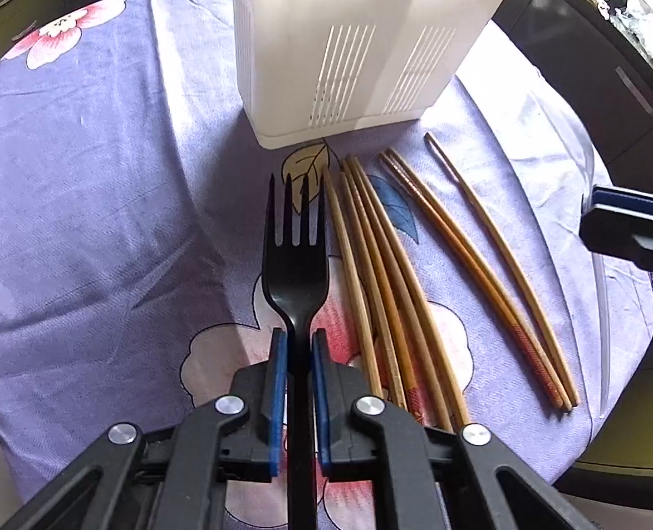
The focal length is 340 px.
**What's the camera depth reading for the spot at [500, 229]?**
Around 22.5 cm.

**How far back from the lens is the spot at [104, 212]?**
Around 17.5 cm.

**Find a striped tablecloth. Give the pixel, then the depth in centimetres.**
This photo doesn't show any striped tablecloth.

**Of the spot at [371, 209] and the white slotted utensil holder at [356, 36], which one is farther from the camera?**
Probably the spot at [371, 209].

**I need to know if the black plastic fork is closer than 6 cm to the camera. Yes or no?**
no

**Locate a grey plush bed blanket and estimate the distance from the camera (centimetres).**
I'd need a view that shows the grey plush bed blanket, and this one doesn't.

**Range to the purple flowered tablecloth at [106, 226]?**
17.3 cm, roughly.

